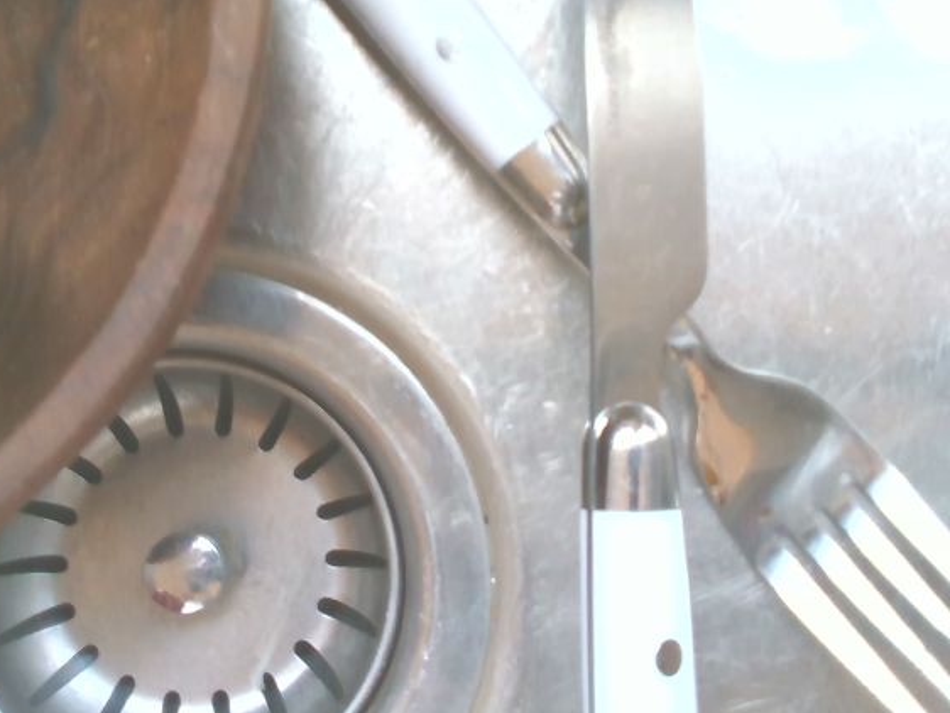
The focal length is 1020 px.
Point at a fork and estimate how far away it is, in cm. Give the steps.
Pixel: (824, 516)
Opposite edges: (756, 568), (883, 459)
Size in the image = √((883 − 756)² + (568 − 459)²) = 167 px
Actual size ≈ 2.5 cm
Depth = focal length × actual size / size in the image = 1020 × 2.5 / 167 = 15.3 cm
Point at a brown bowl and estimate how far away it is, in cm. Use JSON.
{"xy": [83, 51], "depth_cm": 15.6}
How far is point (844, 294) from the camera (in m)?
0.167
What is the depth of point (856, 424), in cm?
16.7
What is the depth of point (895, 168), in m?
0.167
